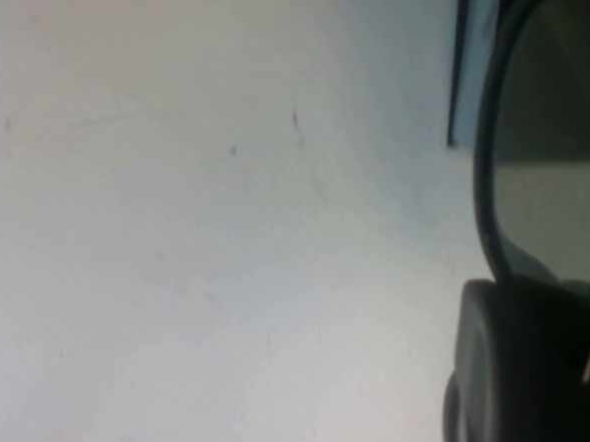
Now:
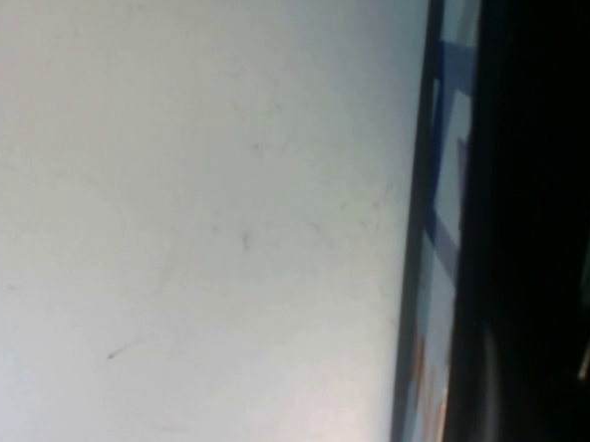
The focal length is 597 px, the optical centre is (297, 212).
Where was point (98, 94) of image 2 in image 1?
out of view
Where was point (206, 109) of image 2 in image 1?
out of view
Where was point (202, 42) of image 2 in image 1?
out of view
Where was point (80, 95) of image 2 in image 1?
out of view
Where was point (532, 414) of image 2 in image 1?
on the gripper
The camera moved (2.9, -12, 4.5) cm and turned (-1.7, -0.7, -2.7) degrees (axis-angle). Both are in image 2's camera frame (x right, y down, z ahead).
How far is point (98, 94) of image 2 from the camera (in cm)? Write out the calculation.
In image 1: out of view, so can't triangulate
Depth by eye ≈ 12.4 cm
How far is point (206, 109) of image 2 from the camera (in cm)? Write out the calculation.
In image 1: out of view, so can't triangulate
Depth by eye ≈ 12.4 cm
